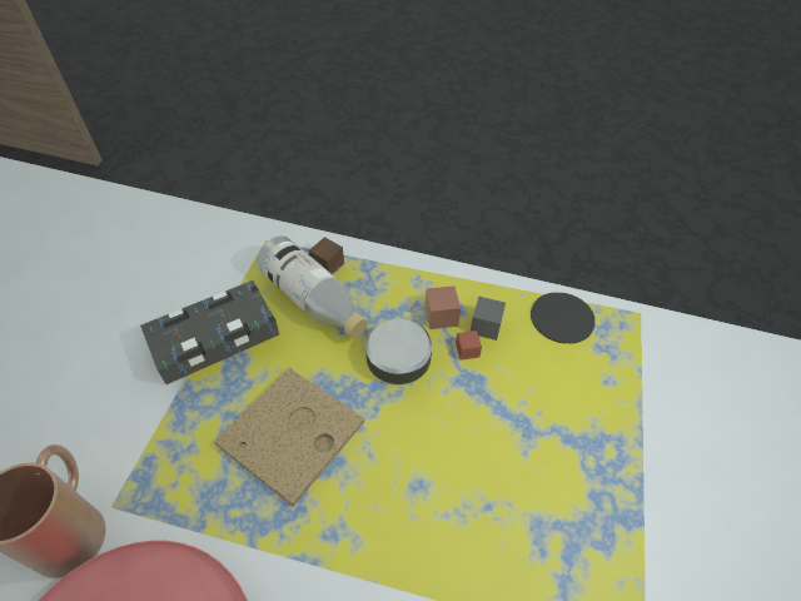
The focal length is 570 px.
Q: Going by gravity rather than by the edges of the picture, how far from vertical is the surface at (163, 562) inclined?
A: about 72°
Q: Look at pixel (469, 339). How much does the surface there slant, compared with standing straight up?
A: about 90°
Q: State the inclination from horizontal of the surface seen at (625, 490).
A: about 0°
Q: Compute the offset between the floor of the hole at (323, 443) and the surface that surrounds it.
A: about 0.3 inches
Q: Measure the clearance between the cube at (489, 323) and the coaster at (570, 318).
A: about 1.6 inches
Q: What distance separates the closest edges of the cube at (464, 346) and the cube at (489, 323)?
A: about 0.4 inches
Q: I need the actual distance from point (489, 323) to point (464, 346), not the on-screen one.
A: about 1.9 inches
